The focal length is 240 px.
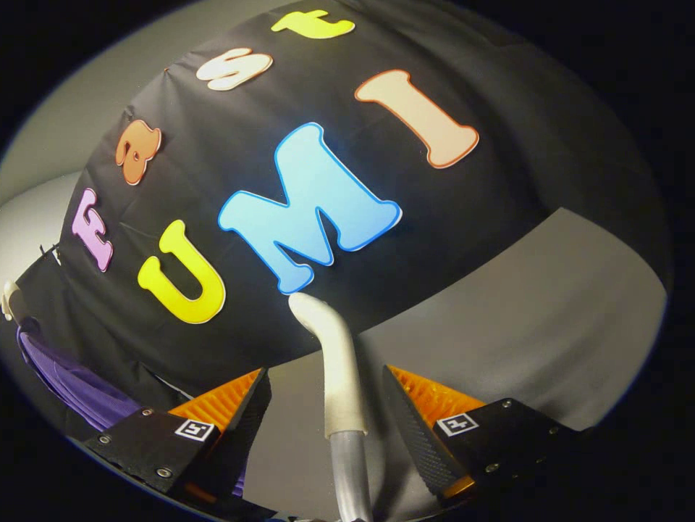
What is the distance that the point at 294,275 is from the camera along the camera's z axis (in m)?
0.559

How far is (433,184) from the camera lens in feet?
1.535

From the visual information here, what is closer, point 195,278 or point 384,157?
point 384,157

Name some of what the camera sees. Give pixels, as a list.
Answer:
- pale hanger hook [11, 301]
- purple garment [68, 380]
- garment steamer [338, 370]

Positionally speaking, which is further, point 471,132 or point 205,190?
point 205,190

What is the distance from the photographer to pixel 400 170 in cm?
46.2

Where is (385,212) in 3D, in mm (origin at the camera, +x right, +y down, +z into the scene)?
(83, -120, 494)

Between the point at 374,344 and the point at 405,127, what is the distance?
1.574 feet

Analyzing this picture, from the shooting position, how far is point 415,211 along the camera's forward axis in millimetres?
491

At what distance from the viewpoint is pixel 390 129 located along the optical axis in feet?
1.414

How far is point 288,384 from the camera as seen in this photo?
0.921 ft

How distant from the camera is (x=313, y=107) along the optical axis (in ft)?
1.373

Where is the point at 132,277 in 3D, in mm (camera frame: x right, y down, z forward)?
(-739, 56, 571)

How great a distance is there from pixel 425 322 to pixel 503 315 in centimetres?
8.6

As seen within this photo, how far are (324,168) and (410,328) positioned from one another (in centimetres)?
40.1

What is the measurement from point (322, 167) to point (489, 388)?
0.505 metres

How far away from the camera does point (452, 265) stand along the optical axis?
0.522 meters
